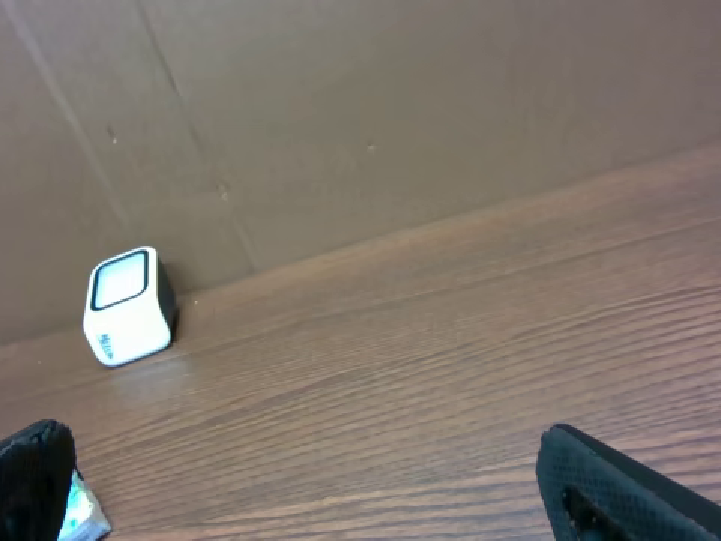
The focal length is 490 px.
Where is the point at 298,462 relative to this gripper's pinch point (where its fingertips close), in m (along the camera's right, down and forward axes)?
(-0.033, 0.098, 0.241)

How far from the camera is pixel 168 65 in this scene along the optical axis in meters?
0.527

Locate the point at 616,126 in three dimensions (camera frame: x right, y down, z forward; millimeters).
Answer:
(285, -161, 577)

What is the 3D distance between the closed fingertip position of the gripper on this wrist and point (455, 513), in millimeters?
214

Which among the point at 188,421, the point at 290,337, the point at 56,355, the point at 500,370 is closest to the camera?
the point at 500,370

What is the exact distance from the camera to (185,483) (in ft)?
1.135

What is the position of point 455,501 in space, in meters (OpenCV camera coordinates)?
(0.053, 0.129, 0.280)

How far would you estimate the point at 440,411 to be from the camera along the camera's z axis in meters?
0.343

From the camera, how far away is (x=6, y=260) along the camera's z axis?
639 mm

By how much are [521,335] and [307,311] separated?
220 mm

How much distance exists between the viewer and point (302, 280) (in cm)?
58.4

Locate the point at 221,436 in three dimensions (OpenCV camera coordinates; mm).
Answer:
(-111, 133, 380)

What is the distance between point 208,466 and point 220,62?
41.9cm

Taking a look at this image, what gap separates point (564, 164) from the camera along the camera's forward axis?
1.952 ft

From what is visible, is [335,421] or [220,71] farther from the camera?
[220,71]

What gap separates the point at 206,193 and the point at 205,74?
0.465 feet

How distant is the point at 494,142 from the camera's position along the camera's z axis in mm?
580

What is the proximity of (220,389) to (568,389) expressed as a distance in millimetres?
284

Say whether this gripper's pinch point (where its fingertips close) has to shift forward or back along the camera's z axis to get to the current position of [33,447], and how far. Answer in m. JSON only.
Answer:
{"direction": "back", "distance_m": 0.017}

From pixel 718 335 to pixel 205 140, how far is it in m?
0.514

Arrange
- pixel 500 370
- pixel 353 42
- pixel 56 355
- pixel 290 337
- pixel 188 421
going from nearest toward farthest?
pixel 500 370 < pixel 188 421 < pixel 290 337 < pixel 353 42 < pixel 56 355

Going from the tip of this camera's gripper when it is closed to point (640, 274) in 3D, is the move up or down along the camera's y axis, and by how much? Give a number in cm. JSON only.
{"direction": "up", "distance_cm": 3.2}

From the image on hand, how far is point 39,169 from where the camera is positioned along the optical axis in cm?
57.8

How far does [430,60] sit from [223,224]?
0.315m

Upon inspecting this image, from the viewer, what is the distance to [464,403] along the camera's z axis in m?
0.342

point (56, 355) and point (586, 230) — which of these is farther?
point (56, 355)
